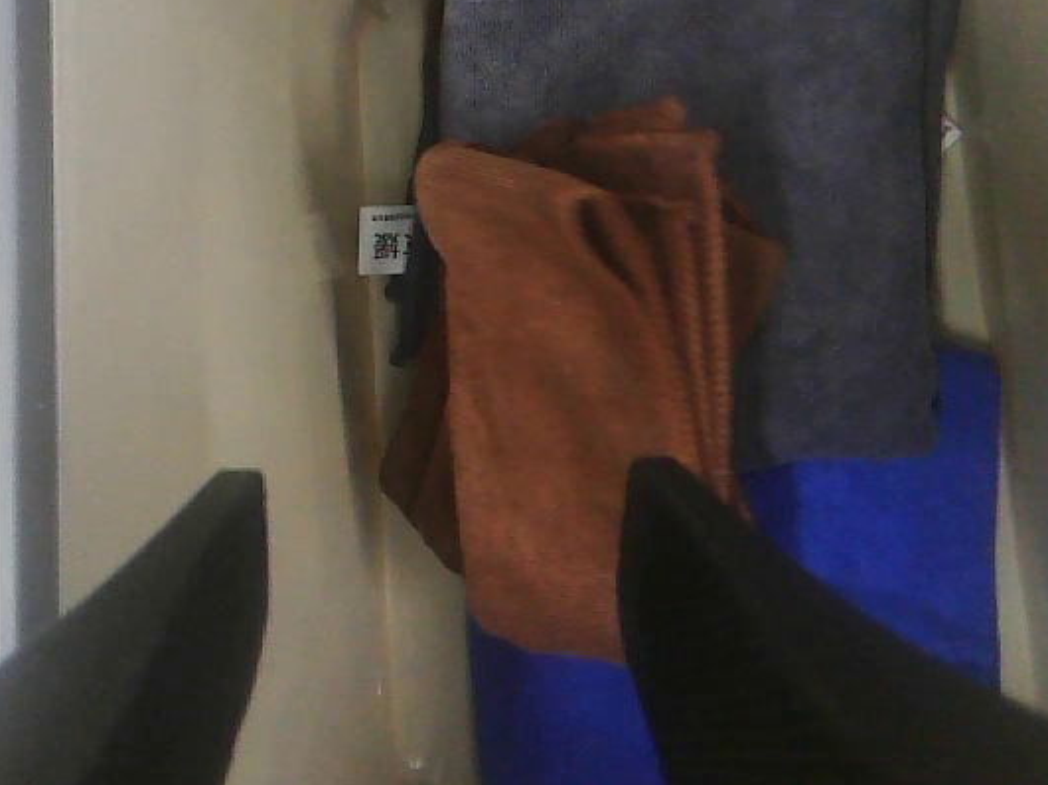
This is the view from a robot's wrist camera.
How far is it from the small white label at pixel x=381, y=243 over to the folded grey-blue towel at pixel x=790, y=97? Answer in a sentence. From the small white label at pixel x=381, y=243 to the folded grey-blue towel at pixel x=790, y=97 it is 14.8 cm.
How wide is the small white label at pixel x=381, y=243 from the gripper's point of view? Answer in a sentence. The real-world width of the small white label at pixel x=381, y=243 is close to 2.0 cm.
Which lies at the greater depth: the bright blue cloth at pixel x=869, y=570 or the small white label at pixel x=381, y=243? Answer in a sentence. Comparing the small white label at pixel x=381, y=243 and the bright blue cloth at pixel x=869, y=570, the more distant object is the small white label.
